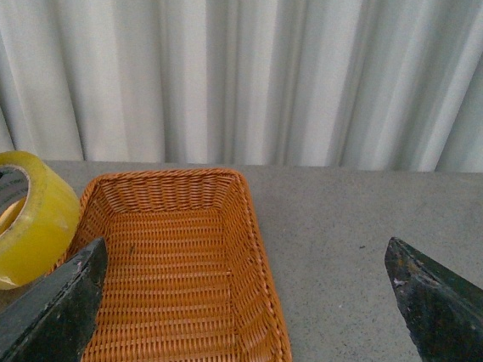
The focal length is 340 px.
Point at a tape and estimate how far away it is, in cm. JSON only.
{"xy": [8, 261], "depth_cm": 24.4}
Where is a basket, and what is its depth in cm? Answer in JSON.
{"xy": [189, 297], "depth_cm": 39.8}
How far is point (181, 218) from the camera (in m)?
0.526
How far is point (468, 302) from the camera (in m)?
0.072
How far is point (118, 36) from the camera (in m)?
0.562
